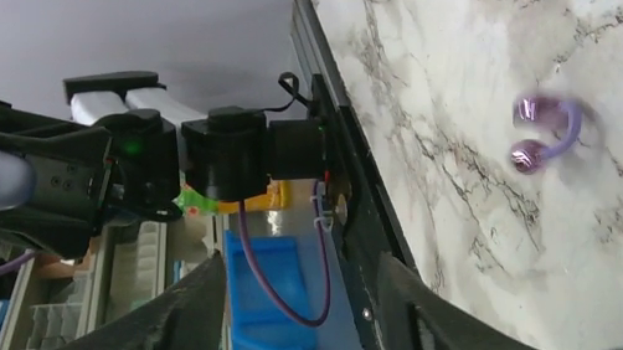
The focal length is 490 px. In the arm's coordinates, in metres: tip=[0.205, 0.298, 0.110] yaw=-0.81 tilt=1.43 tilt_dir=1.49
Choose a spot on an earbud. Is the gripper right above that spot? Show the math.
Earbud: pixel (554, 113)
Spot straight below the gripper: (580, 254)
Offset right in the image ≈ -0.012 m
Offset up in the image ≈ 0.050 m
Image right, in the arm's axes = (cos(yaw), sin(yaw)) = (cos(-0.81), sin(-0.81)) = (0.689, -0.724)
Image up, in the arm's axes = (-sin(yaw), cos(yaw)) = (0.724, 0.689)
Move = offset right * image right + offset up * image up = -0.012 * (0.689, -0.724) + 0.050 * (0.724, 0.689) = (0.028, 0.043) m
Goal = tip + move = (0.205, 0.298) + (0.028, 0.043) = (0.233, 0.341) m
Distance to move = sqrt(0.028^2 + 0.043^2) = 0.051 m
Lined up (within 0.02 m)? 0.051 >= 0.02, so no
